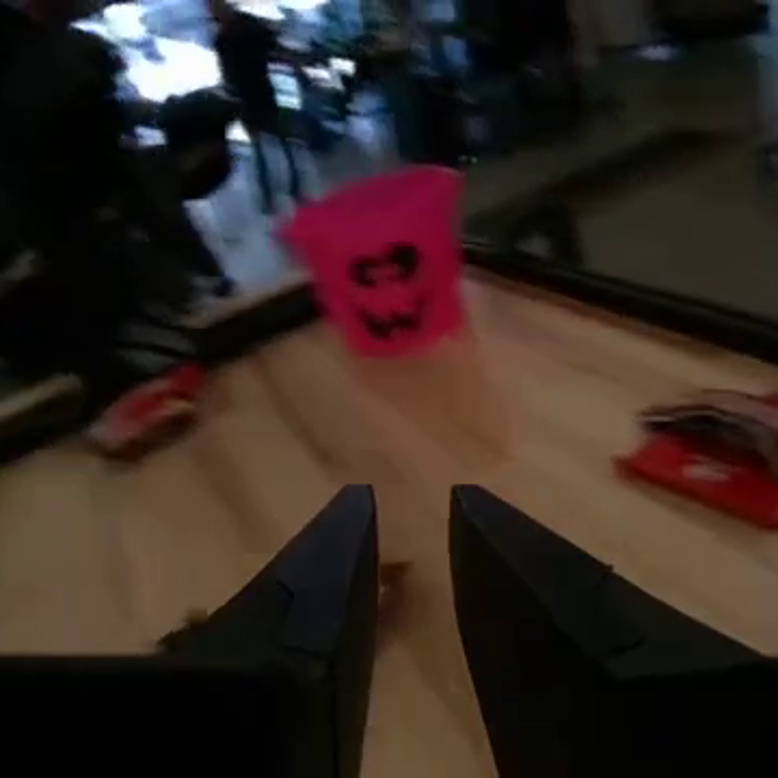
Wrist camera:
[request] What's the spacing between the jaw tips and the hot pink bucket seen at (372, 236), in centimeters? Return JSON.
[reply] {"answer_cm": 44.7}
